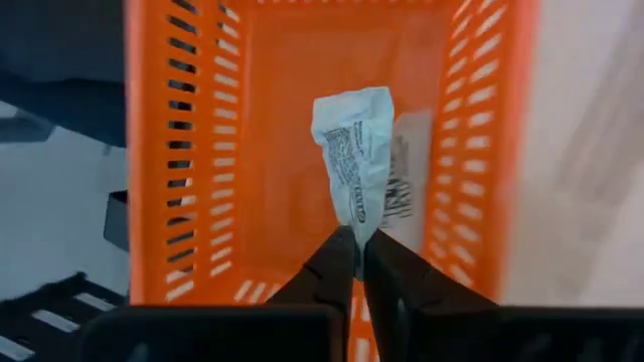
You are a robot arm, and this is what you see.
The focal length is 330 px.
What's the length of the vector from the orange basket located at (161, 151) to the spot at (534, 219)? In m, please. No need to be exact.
~0.14 m
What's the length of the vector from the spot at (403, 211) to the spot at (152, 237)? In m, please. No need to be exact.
~0.09 m
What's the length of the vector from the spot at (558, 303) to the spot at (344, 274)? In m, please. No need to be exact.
~0.11 m
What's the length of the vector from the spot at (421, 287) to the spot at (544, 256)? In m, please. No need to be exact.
~0.09 m
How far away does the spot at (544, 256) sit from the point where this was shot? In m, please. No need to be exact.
~0.13 m
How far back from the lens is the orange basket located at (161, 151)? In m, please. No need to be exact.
~0.10 m
